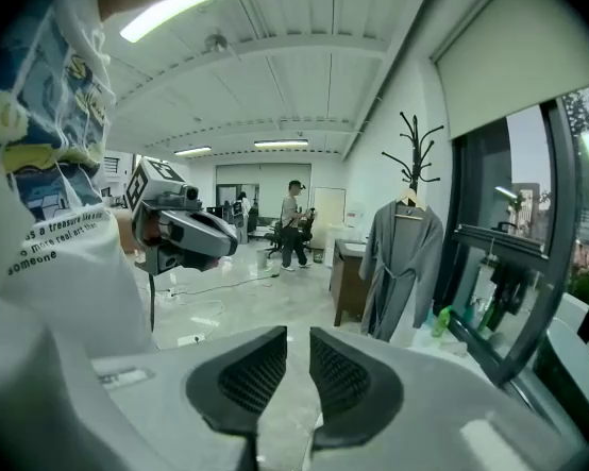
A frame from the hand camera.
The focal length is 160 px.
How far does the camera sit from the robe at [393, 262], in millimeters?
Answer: About 816 mm.
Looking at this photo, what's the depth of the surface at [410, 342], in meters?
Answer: Close to 0.744 m.
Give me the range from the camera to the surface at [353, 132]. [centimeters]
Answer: Its depth is about 283.0 cm.
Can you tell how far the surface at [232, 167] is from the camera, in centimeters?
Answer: Maybe 494.4 cm.
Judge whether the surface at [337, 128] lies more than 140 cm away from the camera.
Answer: yep
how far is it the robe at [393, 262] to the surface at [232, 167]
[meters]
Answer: About 5.449 m apart.
